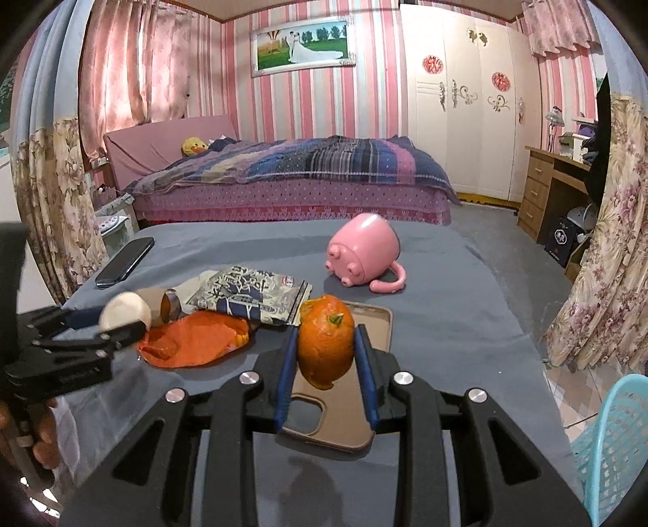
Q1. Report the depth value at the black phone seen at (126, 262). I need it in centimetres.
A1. 36.0 cm.

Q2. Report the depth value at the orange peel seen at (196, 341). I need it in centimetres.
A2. 21.0 cm.

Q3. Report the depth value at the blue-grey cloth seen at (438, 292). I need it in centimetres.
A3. 28.1 cm.

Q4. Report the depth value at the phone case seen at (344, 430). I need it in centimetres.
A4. 15.3 cm.

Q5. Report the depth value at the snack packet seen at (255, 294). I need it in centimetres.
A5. 24.9 cm.

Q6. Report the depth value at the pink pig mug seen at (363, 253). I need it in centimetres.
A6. 27.9 cm.

